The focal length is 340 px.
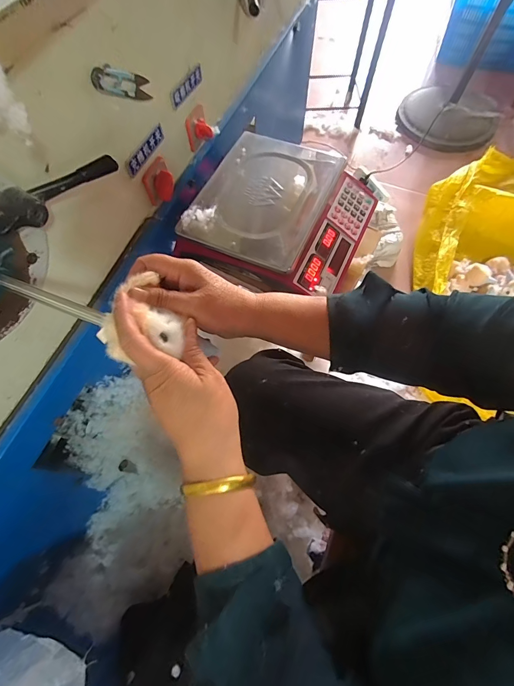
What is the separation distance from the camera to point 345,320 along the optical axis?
32.7 centimetres

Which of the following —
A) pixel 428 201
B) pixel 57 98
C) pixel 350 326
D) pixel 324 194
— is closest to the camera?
pixel 350 326

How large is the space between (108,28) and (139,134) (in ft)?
0.393

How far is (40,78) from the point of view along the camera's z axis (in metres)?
0.348

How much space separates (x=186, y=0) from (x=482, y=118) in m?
1.451

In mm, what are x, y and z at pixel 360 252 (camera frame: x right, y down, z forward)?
(218, -189, 713)

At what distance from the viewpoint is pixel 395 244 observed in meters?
1.195

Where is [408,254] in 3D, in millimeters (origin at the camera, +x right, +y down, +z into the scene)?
(546, -318, 1220)

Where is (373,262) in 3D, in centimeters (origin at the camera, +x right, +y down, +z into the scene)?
(40.8, -28.2, 118.7)

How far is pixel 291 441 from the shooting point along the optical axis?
1.473 feet

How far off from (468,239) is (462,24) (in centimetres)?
109.4

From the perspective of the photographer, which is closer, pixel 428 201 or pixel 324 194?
pixel 324 194

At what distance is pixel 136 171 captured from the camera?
52.8cm

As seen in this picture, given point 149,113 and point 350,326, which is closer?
point 350,326

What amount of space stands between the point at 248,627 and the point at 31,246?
429 millimetres

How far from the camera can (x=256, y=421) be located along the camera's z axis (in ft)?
1.523

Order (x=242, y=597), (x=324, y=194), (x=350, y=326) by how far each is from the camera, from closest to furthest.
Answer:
(x=242, y=597)
(x=350, y=326)
(x=324, y=194)

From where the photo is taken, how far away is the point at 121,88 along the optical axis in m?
0.447

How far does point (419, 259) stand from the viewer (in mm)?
1183

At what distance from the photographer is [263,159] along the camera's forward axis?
0.666 metres

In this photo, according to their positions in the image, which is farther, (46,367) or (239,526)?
(46,367)

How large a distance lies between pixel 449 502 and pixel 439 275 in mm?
1030

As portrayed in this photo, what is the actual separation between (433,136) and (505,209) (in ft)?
1.562
